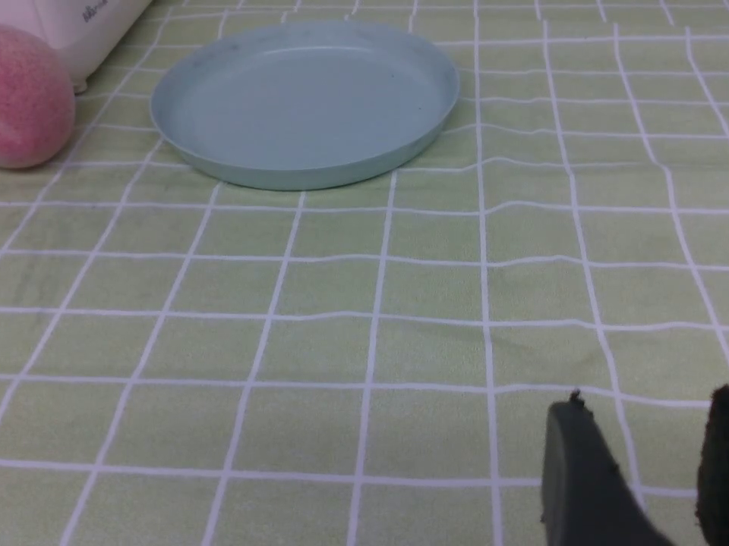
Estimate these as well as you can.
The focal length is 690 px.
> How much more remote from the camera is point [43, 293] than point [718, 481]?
8.8 inches
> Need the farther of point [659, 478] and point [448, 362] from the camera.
Point [448, 362]
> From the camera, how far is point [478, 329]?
11.4 inches
